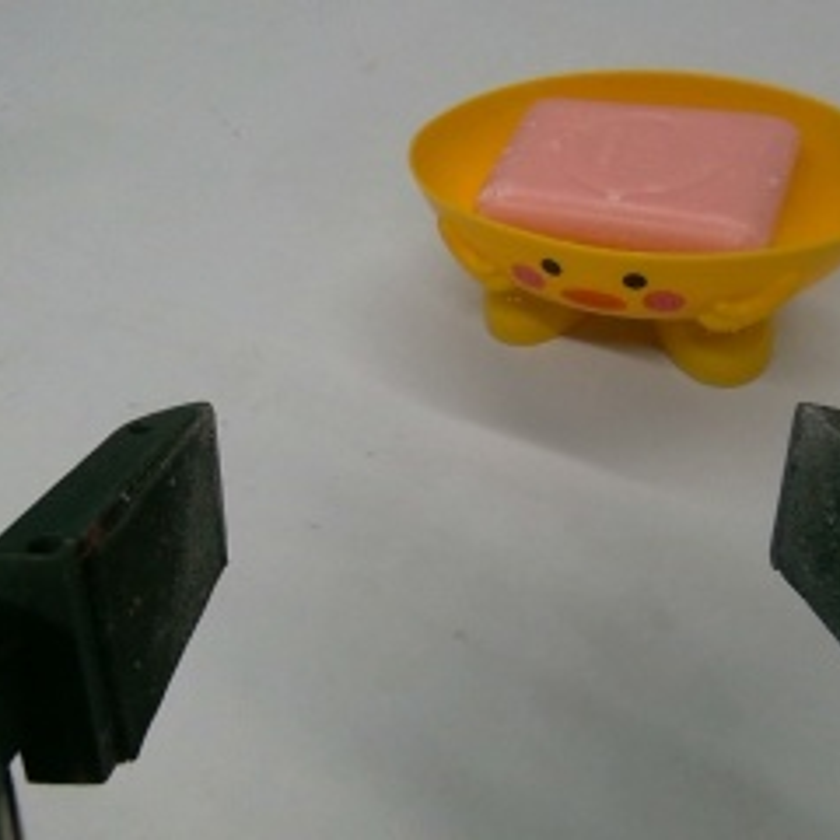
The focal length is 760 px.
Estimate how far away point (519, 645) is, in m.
0.19
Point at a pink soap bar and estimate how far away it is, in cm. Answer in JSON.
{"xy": [621, 176], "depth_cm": 19.5}
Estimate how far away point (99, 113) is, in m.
0.38
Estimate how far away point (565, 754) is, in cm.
17.1
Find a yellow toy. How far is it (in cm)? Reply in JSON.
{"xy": [708, 295], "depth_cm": 18.3}
